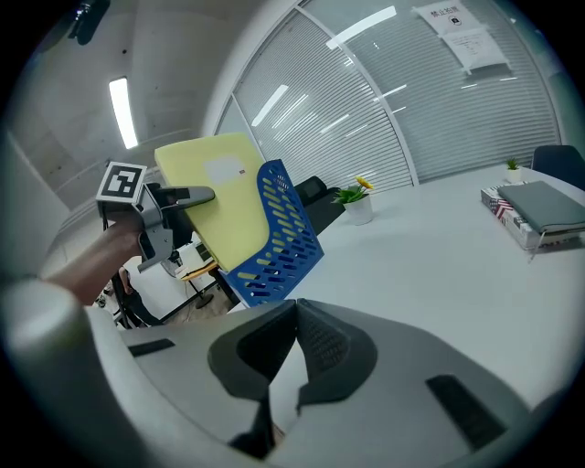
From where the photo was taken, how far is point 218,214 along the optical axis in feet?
0.78

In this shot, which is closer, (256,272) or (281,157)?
(256,272)

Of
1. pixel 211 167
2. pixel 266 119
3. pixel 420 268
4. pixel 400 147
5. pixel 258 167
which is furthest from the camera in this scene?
pixel 266 119

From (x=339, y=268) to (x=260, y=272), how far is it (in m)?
0.18

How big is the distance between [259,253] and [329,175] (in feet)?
2.84

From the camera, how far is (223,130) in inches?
58.88

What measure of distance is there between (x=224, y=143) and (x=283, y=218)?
22.4 cm

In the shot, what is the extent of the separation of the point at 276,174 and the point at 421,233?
0.38 m

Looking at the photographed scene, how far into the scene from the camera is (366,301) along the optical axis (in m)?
0.19

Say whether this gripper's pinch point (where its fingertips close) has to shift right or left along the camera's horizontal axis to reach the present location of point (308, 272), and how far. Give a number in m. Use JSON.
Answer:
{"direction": "right", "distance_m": 0.043}

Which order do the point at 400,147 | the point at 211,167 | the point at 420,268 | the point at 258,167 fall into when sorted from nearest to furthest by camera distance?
the point at 420,268, the point at 211,167, the point at 258,167, the point at 400,147

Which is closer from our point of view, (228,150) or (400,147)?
(228,150)

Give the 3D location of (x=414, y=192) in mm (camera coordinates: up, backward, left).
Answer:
(185, -512, -557)

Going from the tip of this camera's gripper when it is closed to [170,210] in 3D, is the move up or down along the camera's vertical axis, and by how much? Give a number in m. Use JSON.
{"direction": "up", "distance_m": 0.087}

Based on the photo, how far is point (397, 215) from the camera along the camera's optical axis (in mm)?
406

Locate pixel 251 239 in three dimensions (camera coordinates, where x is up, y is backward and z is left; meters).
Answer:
(-0.014, -0.267, 0.085)

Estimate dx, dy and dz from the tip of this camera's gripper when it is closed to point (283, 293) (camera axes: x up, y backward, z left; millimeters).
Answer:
(-85, -187, 17)

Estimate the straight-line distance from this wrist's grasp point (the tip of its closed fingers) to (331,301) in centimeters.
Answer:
16.0

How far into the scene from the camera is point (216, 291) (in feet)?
8.04

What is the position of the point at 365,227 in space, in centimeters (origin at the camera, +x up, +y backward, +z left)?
(1.7, -44.9, -24.4)

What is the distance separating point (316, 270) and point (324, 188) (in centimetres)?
67.2

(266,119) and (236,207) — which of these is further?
(266,119)

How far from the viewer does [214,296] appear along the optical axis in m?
2.24

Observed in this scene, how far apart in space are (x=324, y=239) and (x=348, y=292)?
29.4cm

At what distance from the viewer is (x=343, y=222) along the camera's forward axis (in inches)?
23.24

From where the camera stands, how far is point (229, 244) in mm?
240

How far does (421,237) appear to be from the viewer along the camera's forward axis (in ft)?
0.82
